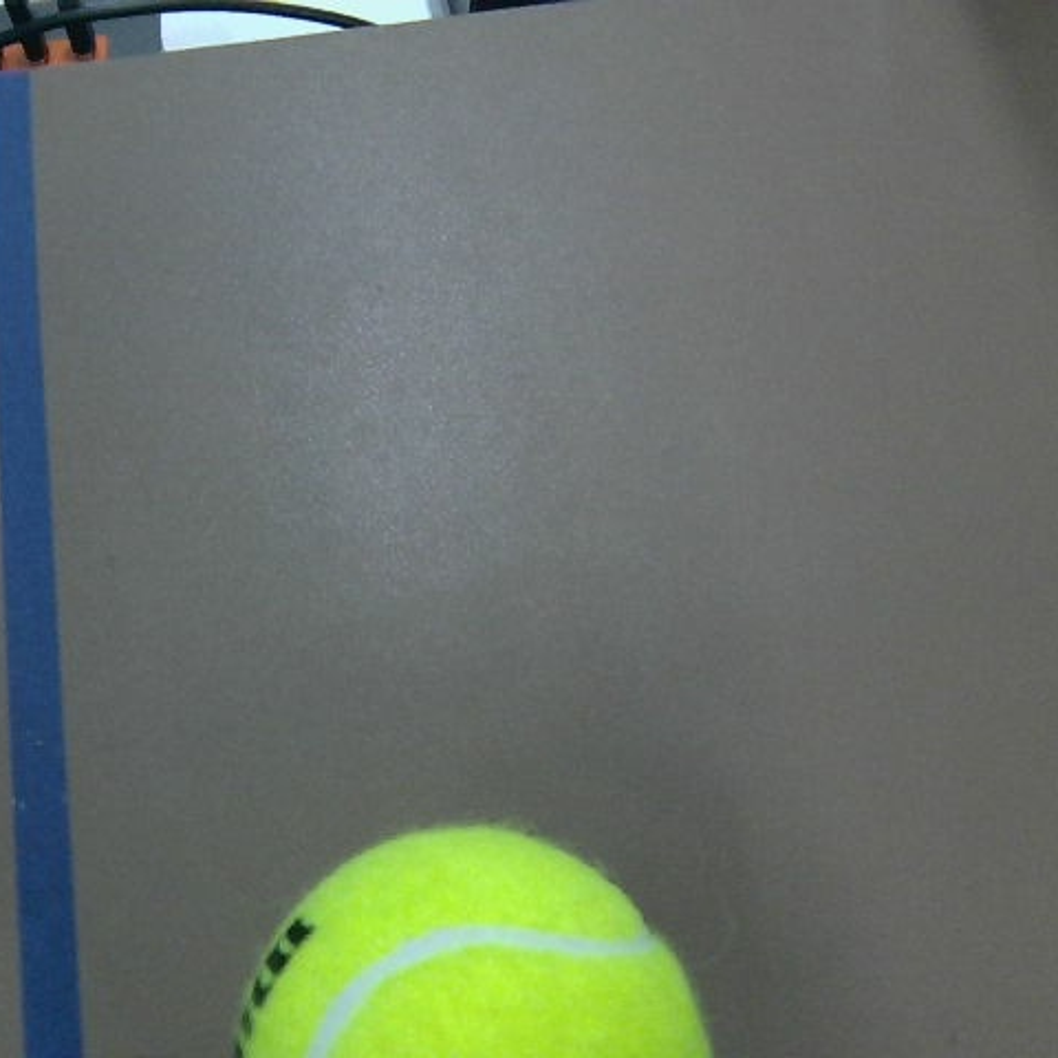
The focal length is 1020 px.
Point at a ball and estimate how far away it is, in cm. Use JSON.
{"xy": [457, 942], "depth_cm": 13.4}
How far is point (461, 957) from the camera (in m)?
0.133
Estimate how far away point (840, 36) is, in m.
0.261
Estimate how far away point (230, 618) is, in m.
0.210
